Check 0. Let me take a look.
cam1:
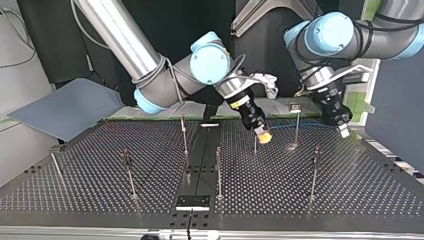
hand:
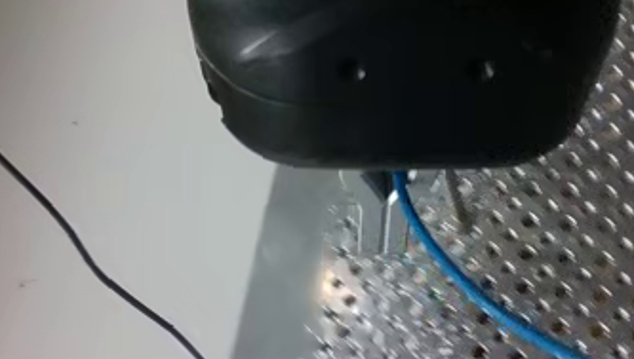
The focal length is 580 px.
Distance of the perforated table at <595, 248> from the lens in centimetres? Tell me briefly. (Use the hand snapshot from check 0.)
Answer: About 31.8 centimeters.
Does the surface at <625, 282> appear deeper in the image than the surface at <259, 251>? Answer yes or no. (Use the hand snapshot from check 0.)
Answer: no
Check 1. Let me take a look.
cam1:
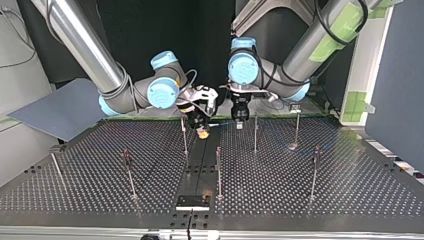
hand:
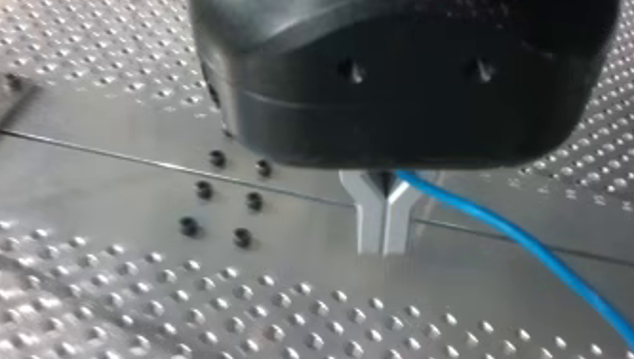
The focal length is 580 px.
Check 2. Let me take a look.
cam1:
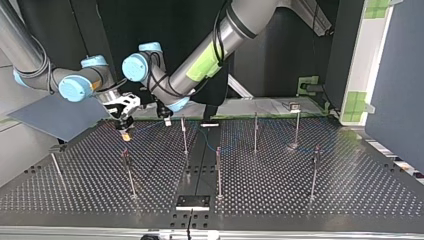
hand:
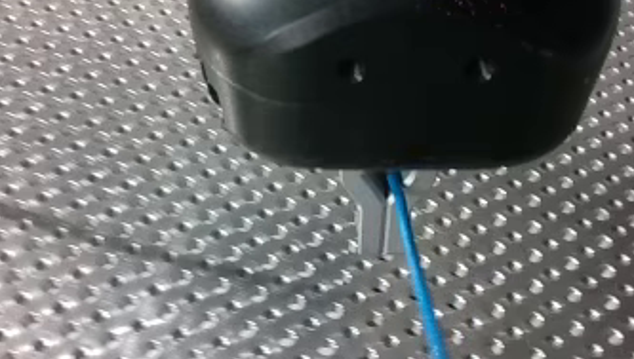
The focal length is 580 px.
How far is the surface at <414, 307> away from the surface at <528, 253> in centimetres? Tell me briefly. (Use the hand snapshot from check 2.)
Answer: Just about 7.8 centimeters.
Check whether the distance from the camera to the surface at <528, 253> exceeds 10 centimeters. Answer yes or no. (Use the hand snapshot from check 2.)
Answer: yes
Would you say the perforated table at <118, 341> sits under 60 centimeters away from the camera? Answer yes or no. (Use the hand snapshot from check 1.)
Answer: yes
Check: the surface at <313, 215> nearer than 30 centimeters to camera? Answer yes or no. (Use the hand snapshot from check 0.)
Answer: no
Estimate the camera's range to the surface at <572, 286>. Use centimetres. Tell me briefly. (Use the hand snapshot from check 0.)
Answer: The depth is 31.5 centimeters.
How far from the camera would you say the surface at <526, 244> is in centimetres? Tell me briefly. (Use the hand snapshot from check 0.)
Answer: About 33.0 centimeters from the camera.
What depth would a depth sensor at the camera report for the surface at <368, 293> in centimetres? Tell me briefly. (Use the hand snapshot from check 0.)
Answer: 35.0 centimeters.
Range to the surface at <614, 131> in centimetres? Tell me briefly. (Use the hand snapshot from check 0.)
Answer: Roughly 33.8 centimeters from the viewpoint.
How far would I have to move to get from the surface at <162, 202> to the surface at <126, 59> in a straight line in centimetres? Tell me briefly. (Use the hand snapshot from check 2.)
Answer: Close to 13.0 centimeters.
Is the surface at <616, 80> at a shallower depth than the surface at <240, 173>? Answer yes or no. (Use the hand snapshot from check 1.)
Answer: no
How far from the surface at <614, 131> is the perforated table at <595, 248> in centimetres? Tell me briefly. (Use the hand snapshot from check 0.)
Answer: My estimate is 7.2 centimeters.
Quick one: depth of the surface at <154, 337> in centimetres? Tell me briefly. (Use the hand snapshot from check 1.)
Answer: About 27.5 centimeters from the camera.
